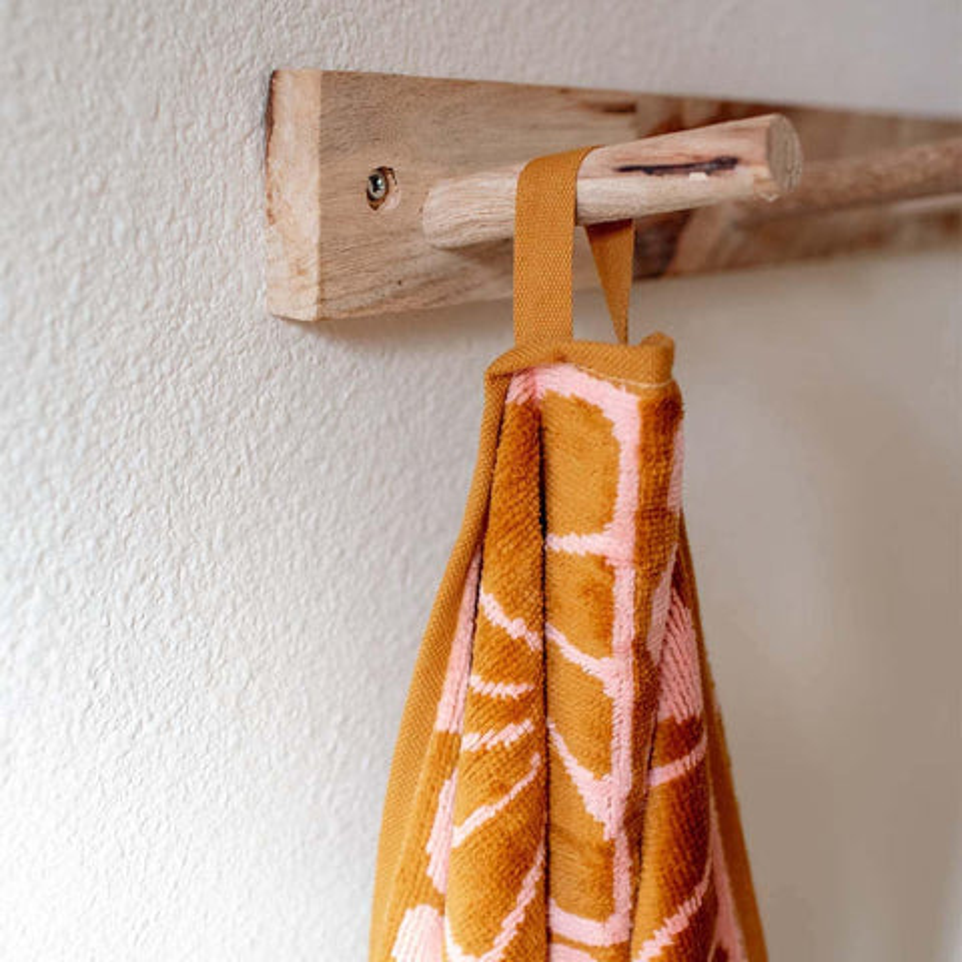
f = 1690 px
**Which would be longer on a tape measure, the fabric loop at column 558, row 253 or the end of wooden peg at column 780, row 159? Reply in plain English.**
I think the fabric loop.

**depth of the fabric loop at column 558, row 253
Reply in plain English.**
It's roughly 46.1 cm from the lens.

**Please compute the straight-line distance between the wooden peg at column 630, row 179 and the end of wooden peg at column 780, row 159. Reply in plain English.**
That's roughly 4.4 cm.

